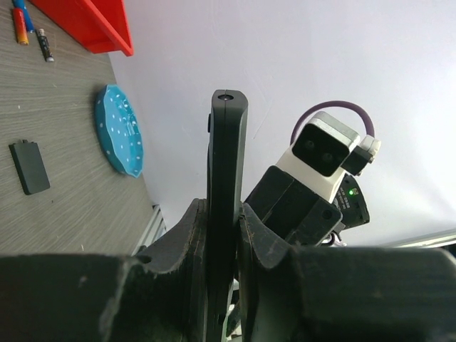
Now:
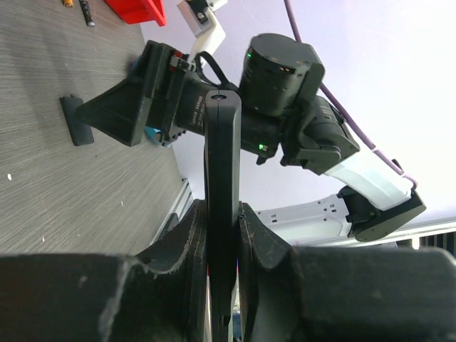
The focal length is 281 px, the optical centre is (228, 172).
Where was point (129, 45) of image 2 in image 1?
[95, 74]
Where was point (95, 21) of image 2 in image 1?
[55, 56]
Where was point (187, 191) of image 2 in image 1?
[158, 218]
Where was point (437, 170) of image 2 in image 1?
[402, 192]
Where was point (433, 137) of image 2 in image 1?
[397, 161]
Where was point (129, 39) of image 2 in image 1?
[95, 68]
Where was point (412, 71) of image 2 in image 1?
[376, 100]
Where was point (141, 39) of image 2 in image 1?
[109, 67]
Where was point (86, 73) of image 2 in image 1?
[43, 112]
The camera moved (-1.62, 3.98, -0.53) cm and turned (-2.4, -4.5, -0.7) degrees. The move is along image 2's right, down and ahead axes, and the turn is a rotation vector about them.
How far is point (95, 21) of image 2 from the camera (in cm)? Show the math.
Match in image 1: (55, 56)
Lens distortion: small
Without the rotation = (55, 56) rotated by (2.4, 4.5, 0.7) degrees = (83, 45)
Shift in y = 45 - 21 = 24 px
Pixels from centre = 45 - 172 = -127 px
Depth = (focal length * move down - pixels from centre * move ahead) / shift = (281 * 3.98 - (-127) * (-0.53)) / 24 = (1118.38 - 67.31) / 24 = 1051.07 / 24 = 43.8 cm
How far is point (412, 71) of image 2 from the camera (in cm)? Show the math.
Match in image 1: (376, 100)
Lens distortion: small
Without the rotation = (376, 100) rotated by (2.4, 4.5, 0.7) degrees = (409, 86)
Shift in y = 86 - 71 = 15 px
Pixels from centre = 86 - 172 = -86 px
Depth = (focal length * move down - pixels from centre * move ahead) / shift = (281 * 3.98 - (-86) * (-0.53)) / 15 = (1118.38 - 45.58) / 15 = 1072.8 / 15 = 71.5 cm
